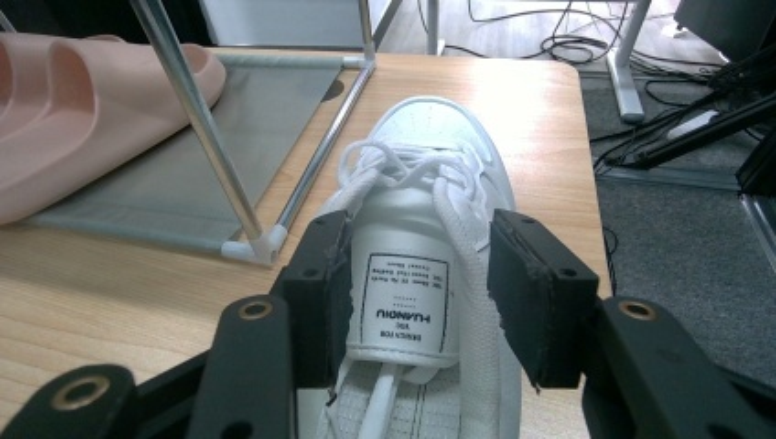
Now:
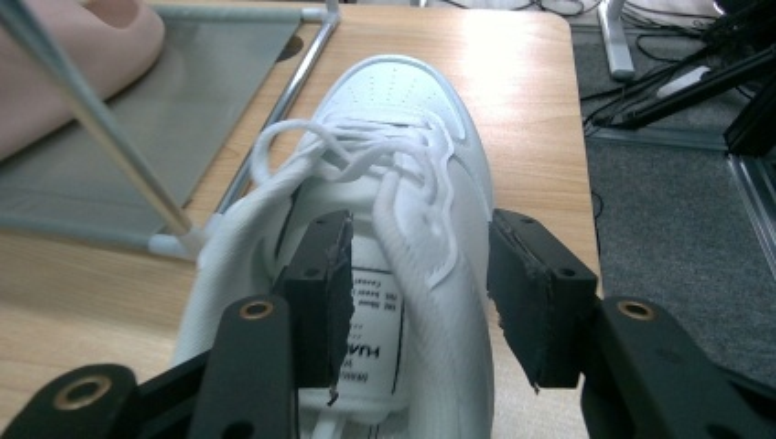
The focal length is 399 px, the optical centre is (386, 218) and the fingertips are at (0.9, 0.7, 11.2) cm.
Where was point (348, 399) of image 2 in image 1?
[406, 354]
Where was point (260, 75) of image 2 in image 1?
[309, 113]
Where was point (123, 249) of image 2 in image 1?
[198, 253]
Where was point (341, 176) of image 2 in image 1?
[398, 184]
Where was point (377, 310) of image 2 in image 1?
[427, 287]
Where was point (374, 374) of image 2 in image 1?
[426, 335]
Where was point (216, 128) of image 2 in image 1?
[273, 156]
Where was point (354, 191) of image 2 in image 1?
[407, 197]
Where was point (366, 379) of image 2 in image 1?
[420, 339]
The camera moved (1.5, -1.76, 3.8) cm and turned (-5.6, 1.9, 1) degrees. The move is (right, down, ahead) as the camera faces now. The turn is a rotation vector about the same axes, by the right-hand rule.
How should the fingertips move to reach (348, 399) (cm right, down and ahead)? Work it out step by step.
Same point in image 1: (406, 354)
Lens distortion: small
Corrected for the turn = (406, 354) rotated by (5.6, -1.9, -1) degrees = (394, 311)
Disparity in y = 311 - 399 = -88 px
Pixels from centre = 311 - 218 = 93 px
Depth = (focal length * move down - pixels from centre * move ahead) / disparity = (399 * (-1.76) - 93 * 3.8) / (-88) = (-702.24 - 353.4) / (-88) = -1055.64 / (-88) = 12.0 cm
Right of the camera = (x - centre x) * depth / focal length = (348 - 386) * 12.0 / 399 = -1.1 cm
Down from the camera = (y - centre y) * depth / focal length = (399 - 218) * 12.0 / 399 = 5.4 cm
Offset = (right, down, depth) - fingertips = (-1.1, 5.4, 12.0) - (0.9, 0.7, 11.2) = (-2.0, 4.7, 0.8) cm
Between the fingers? no
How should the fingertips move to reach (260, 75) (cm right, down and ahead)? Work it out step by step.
Same point in image 1: (309, 113)
Lens distortion: small
Corrected for the turn = (309, 113) rotated by (5.6, -1.9, -1) degrees = (290, 71)
Disparity in x = 290 - 260 = 30 px
Pixels from centre = 290 - 386 = -96 px
Depth = (focal length * move right - pixels from centre * move ahead) / disparity = (399 * 1.5 - (-96) * 3.8) / 30 = (598.5 - (-364.8)) / 30 = 963.3 / 30 = 32.1 cm
Right of the camera = (x - centre x) * depth / focal length = (260 - 386) * 32.1 / 399 = -10.1 cm
Down from the camera = (y - centre y) * depth / focal length = (75 - 218) * 32.1 / 399 = -11.5 cm
Offset = (right, down, depth) - fingertips = (-10.1, -11.5, 32.1) - (0.9, 0.7, 11.2) = (-11.0, -12.2, 20.9) cm
Between the fingers? no
